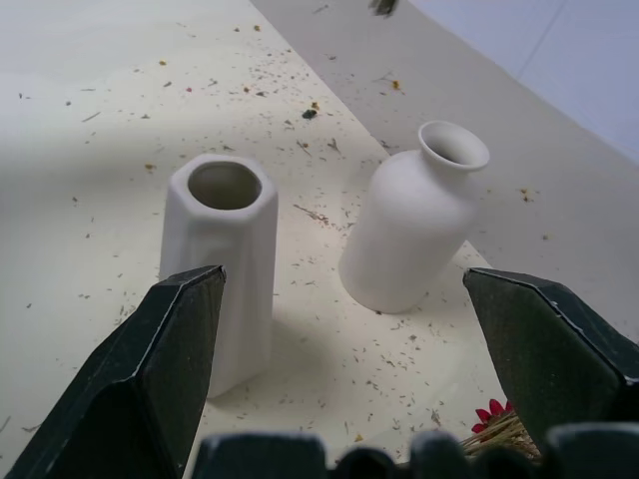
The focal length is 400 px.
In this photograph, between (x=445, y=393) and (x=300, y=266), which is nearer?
(x=445, y=393)

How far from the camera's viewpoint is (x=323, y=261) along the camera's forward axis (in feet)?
1.099

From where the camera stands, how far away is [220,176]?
172 millimetres

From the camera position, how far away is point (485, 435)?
22.1 centimetres

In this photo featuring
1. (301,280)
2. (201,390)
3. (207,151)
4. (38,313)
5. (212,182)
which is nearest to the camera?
(201,390)

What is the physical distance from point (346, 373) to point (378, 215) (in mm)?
112

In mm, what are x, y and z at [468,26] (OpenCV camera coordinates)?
(304, -416, 768)

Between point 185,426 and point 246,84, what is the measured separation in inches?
18.77

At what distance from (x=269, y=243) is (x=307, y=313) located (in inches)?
5.49

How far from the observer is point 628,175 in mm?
571

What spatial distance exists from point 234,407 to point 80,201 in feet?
0.683

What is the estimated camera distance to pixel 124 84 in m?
0.433

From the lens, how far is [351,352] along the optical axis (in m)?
0.285

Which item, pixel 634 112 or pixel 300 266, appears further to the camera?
pixel 634 112

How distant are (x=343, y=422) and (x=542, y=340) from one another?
205 millimetres

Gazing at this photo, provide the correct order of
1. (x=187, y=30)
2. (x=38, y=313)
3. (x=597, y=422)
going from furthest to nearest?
(x=187, y=30)
(x=38, y=313)
(x=597, y=422)

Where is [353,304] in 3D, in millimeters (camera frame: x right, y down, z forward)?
(32, 53, 313)

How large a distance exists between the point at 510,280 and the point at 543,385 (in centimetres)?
2.2

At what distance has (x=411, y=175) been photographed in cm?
24.3

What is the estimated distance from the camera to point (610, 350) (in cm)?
6.2

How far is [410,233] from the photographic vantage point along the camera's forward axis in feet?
0.815

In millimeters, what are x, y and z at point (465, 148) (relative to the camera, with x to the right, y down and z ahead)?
(94, -56, 244)

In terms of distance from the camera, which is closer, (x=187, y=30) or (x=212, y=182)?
(x=212, y=182)
